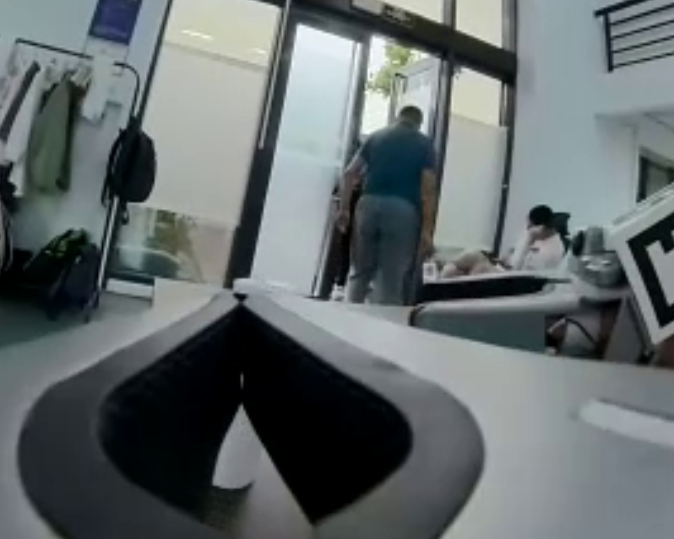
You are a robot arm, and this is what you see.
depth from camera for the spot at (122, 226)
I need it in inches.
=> About 96.8 inches from the camera.
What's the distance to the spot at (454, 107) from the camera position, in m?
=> Depth: 3.417 meters.
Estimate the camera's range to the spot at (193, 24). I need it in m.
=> Estimated at 2.228 meters.
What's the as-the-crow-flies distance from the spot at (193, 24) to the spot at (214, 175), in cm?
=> Best guess: 116.8 centimeters.
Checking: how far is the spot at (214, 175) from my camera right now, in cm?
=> I'd say 262.7 centimeters.
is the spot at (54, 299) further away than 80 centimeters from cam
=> Yes.
